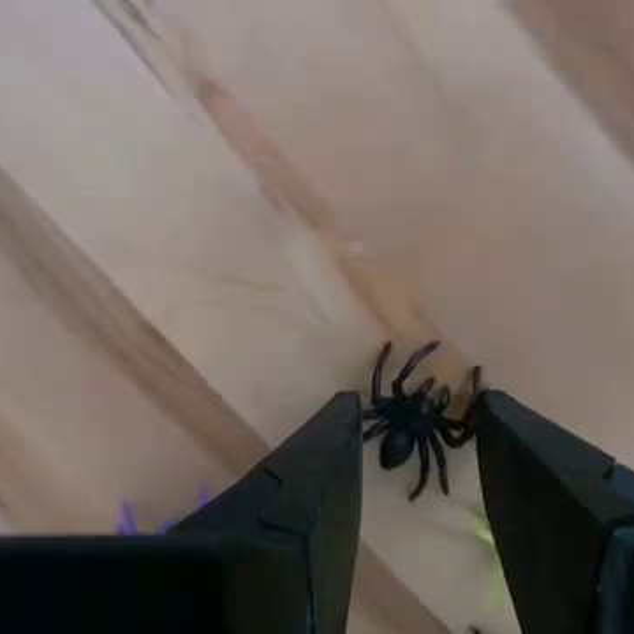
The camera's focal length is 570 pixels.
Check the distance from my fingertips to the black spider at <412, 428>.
0.009 meters
